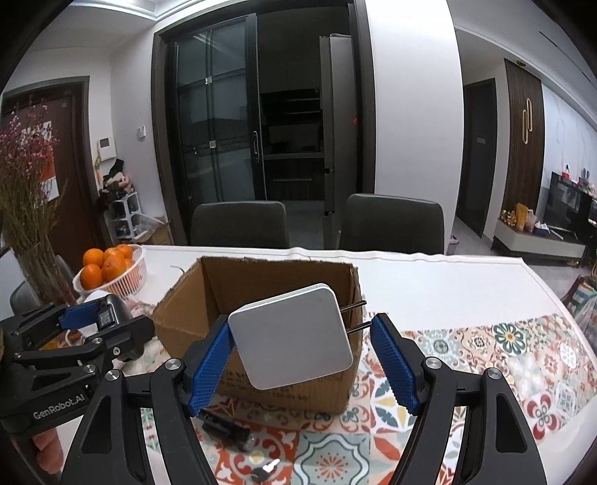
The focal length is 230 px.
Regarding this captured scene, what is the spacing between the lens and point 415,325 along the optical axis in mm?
378

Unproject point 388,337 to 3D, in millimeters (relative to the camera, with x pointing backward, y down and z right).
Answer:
(-94, 36, 39)

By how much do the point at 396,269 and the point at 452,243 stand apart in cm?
149.7

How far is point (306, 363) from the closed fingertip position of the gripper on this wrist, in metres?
0.03

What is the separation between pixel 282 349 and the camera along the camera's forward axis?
0.341 feet

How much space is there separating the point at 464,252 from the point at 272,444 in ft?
8.31

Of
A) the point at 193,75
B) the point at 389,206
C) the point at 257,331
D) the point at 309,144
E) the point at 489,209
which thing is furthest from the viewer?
the point at 309,144

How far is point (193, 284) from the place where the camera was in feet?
1.00

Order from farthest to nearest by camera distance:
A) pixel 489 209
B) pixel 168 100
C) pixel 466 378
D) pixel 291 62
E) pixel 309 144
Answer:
pixel 309 144
pixel 489 209
pixel 291 62
pixel 168 100
pixel 466 378

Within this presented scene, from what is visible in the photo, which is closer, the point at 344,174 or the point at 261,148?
the point at 261,148

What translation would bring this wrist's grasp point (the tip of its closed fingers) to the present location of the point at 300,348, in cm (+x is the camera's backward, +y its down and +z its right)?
(2.5, 0.7, -0.2)

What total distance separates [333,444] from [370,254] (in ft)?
1.60

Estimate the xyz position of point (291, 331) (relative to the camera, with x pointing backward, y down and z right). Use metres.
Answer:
(-0.104, 0.035, -0.005)

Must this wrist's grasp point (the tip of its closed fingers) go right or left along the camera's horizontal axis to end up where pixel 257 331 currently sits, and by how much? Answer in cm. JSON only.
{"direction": "left", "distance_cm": 2.2}

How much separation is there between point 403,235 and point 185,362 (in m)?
0.78

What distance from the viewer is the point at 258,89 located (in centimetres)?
118.1

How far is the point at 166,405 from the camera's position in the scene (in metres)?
0.05

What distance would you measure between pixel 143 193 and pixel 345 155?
5.358 ft

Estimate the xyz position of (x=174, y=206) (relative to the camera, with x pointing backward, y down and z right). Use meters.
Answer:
(-1.622, -0.408, -1.031)

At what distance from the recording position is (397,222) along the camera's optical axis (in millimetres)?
739

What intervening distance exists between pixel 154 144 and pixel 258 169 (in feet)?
2.87

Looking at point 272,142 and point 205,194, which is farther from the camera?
point 272,142

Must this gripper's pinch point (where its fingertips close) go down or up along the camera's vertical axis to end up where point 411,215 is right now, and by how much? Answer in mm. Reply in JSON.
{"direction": "up", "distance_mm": 179}

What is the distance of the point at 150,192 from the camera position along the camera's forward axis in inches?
60.14

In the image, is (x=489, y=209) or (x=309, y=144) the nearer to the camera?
(x=489, y=209)

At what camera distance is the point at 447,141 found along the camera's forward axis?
3.497ft

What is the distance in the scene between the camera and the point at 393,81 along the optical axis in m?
0.95
